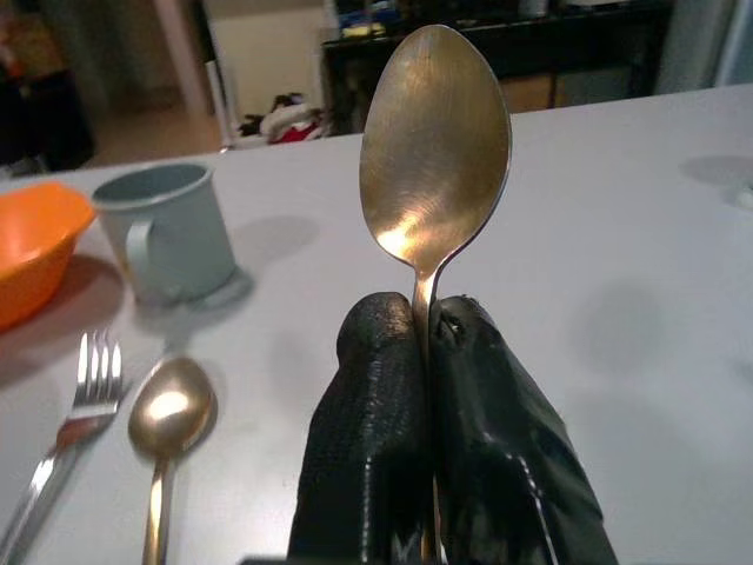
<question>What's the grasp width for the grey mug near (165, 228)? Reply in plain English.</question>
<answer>The real-world width of the grey mug near (165, 228) is close to 7.1 cm.</answer>
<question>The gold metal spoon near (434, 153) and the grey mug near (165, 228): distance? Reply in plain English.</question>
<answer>Taking depth into account, the gold metal spoon near (434, 153) and the grey mug near (165, 228) are 23.8 cm apart.</answer>
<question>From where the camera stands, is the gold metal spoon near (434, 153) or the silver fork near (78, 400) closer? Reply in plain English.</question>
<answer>In this photo, of the gold metal spoon near (434, 153) and the silver fork near (78, 400), the one closer to the camera is the gold metal spoon.</answer>
